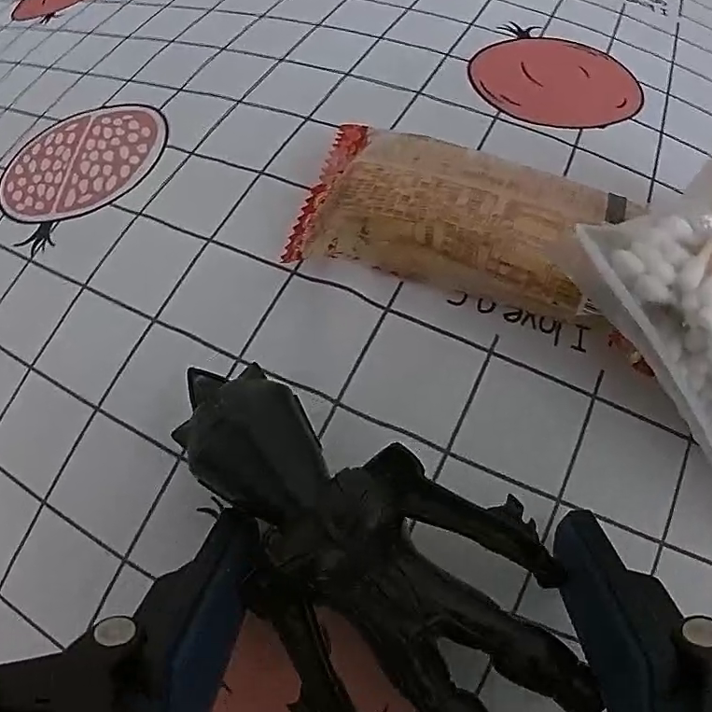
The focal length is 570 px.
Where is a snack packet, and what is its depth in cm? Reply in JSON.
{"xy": [453, 218], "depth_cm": 13.3}
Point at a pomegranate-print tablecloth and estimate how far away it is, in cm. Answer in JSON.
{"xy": [33, 386], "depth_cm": 13.9}
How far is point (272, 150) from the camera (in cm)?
17.5
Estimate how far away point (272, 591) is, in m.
0.100
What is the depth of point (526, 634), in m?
0.092
